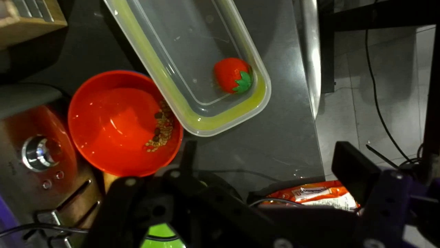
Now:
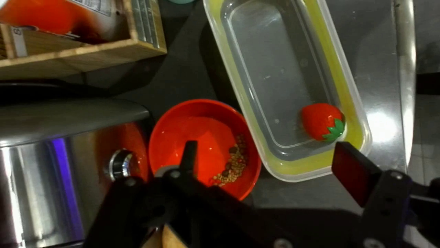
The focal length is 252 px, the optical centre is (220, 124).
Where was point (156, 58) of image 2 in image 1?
[57, 32]
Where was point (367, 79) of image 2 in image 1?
[268, 28]
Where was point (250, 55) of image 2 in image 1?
[155, 17]
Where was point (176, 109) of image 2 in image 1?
[88, 84]
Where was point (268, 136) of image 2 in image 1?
[189, 96]
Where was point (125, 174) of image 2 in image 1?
[42, 161]
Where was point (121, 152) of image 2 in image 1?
[33, 139]
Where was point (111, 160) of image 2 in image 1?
[23, 149]
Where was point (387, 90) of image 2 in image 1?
[288, 36]
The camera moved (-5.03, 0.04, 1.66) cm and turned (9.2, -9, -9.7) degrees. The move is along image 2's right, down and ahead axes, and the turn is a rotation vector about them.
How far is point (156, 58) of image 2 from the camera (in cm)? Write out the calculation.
In image 1: (57, 32)
Lens distortion: small
Corrected for the turn = (57, 32) rotated by (-9.2, 9, 9.7) degrees = (126, 61)
Disparity in x = 126 − 156 = -30 px
Pixels from centre = 126 − 220 = -94 px
Depth = (focal length × move right − pixels from centre × move ahead) ÷ disparity = (252 × (-5.03) − (-94) × 1.66) ÷ (-30) = (-1267.56 − (-156.04)) ÷ (-30) = -1111.52 ÷ (-30) = 37.1 cm
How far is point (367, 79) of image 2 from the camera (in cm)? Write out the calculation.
In image 1: (268, 28)
Lens distortion: small
Corrected for the turn = (268, 28) rotated by (-9.2, 9, 9.7) degrees = (320, 81)
Disparity in x = 320 − 367 = -47 px
Pixels from centre = 320 − 220 = 100 px
Depth = (focal length × move right − pixels from centre × move ahead) ÷ disparity = (252 × (-5.03) − 100 × 1.66) ÷ (-47) = (-1267.56 − 166) ÷ (-47) = -1433.56 ÷ (-47) = 30.5 cm
